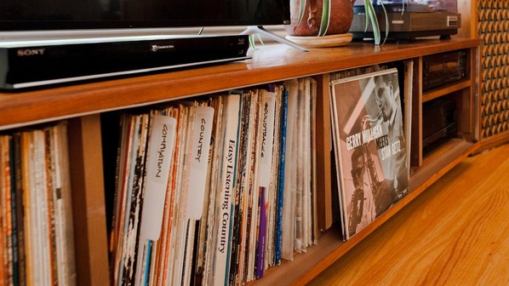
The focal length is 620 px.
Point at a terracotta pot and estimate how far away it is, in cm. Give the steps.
Position in the image: (317, 9)
Edge pixels: (286, 25), (350, 1)
Apparent span = √((350 − 286)² + (25 − 1)²) = 68 px
Actual span ≈ 20.3 cm
Depth = focal length × actual span ÷ apparent span = 620 × 20.3 ÷ 68 = 185.1 cm
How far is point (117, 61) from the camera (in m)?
1.218
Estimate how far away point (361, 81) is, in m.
1.604
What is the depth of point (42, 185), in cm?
113.5
